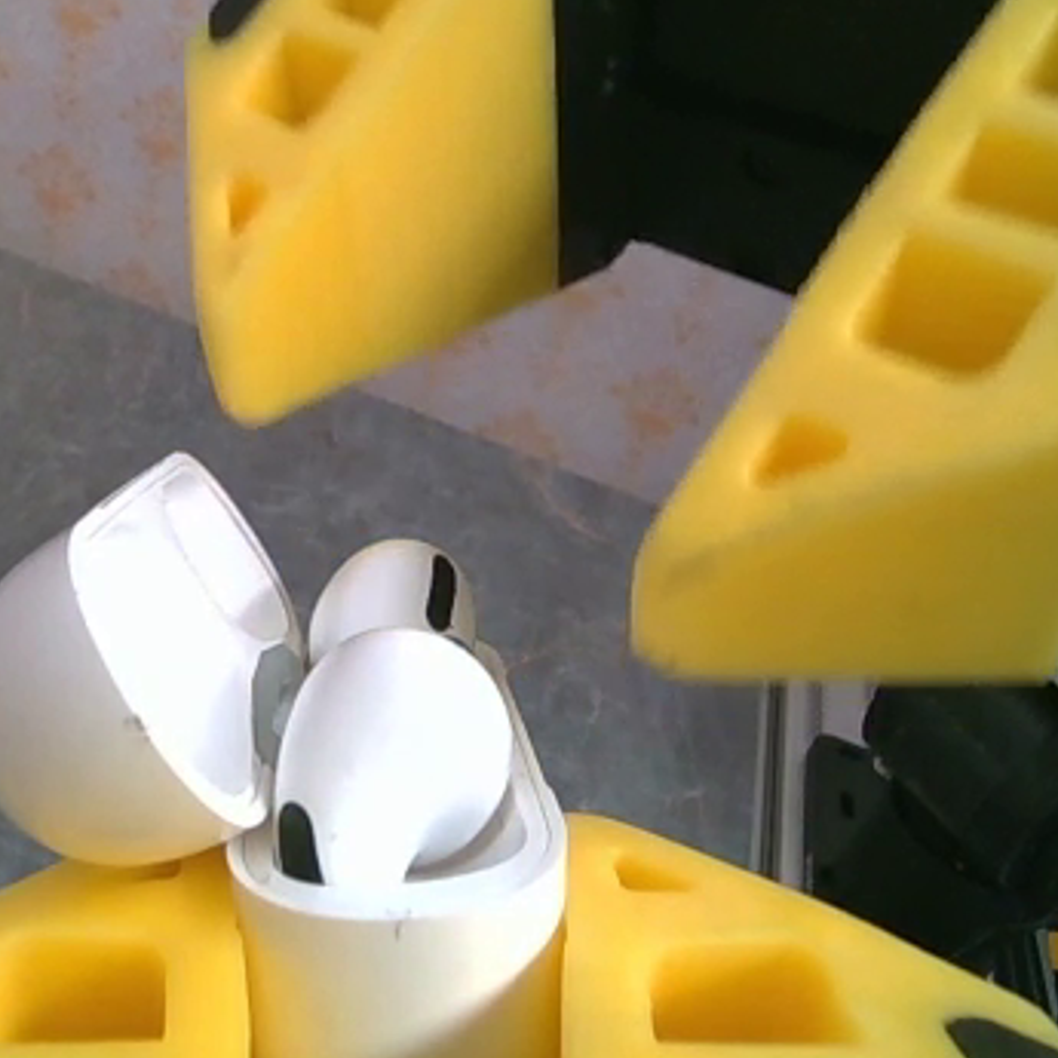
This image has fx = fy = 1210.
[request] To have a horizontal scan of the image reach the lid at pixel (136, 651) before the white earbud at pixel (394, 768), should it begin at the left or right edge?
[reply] Left
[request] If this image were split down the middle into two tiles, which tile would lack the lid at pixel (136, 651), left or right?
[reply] Right
